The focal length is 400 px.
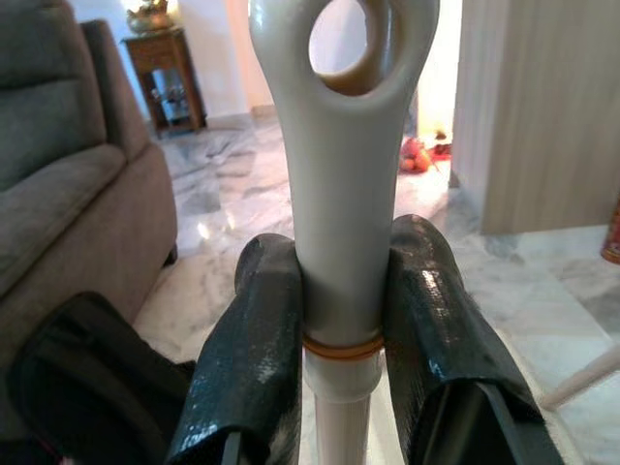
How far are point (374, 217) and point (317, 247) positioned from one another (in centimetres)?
1.3

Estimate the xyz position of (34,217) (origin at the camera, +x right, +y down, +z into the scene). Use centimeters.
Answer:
(-58.0, -3.1, 81.4)

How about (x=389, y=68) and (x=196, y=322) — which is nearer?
(x=389, y=68)

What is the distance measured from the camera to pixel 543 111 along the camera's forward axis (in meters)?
1.094

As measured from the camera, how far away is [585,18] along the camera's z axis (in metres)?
0.968

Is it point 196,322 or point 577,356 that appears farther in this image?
point 196,322

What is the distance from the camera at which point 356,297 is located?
0.082 m

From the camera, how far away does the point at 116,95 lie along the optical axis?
1046mm

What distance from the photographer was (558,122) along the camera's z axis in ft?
3.643

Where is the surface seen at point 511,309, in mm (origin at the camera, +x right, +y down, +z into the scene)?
(525, 203, 1033)

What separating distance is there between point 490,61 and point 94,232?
3.705 feet

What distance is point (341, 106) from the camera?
60mm

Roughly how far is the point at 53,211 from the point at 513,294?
1.148 m

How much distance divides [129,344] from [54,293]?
0.183m

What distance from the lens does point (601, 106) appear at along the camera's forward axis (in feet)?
3.550

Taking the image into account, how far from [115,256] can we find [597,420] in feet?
3.676

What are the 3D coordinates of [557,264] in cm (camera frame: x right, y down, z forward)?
(72.2, 9.6, 115.6)

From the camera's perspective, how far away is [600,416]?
2.664 feet

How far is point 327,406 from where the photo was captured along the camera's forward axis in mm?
108

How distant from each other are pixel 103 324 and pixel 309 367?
845 millimetres

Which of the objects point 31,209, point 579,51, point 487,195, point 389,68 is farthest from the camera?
point 487,195

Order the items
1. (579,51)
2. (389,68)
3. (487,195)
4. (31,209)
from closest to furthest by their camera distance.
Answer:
(389,68) → (31,209) → (579,51) → (487,195)

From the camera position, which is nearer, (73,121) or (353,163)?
(353,163)
